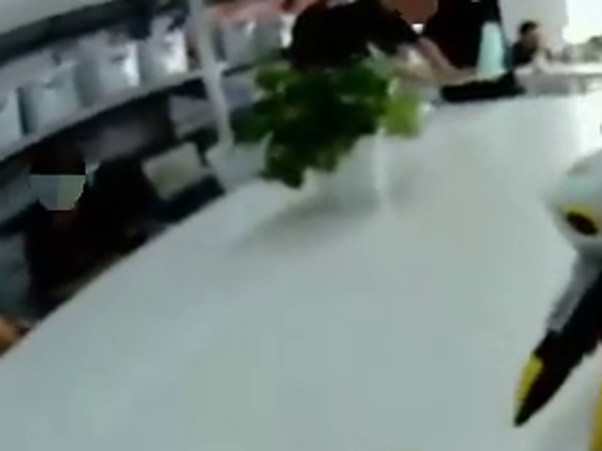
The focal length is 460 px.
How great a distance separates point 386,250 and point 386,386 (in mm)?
294

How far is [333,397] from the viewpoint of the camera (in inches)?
15.85

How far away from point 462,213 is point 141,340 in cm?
53.9

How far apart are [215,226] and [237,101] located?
2.166m

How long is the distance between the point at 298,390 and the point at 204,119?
9.190 feet

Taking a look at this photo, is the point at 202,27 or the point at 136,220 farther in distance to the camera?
the point at 202,27

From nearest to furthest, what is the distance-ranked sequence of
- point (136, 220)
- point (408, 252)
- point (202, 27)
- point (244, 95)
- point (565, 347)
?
1. point (565, 347)
2. point (408, 252)
3. point (136, 220)
4. point (202, 27)
5. point (244, 95)

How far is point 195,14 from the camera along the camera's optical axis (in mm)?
2351

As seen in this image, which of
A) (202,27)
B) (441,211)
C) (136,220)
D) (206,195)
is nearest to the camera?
(441,211)

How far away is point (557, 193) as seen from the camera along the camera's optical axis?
247 millimetres

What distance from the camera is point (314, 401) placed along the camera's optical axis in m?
0.406

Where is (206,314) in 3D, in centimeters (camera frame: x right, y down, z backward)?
(-14.2, 12.1, -66.6)

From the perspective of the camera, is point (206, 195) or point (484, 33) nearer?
point (484, 33)

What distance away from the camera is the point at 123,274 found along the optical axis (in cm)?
103.3

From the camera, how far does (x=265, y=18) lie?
3266 mm

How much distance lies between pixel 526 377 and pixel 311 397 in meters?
0.212

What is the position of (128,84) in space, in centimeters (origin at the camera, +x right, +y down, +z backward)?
(-90.9, -70.4, -215.5)

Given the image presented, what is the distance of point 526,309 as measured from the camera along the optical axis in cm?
41.9

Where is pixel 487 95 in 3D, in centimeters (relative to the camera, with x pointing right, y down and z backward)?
(80.0, -61.8, -195.2)

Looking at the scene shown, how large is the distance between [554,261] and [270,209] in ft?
2.305

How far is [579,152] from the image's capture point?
0.862 metres

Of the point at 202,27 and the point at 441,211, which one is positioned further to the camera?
the point at 202,27

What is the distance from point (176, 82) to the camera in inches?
91.17
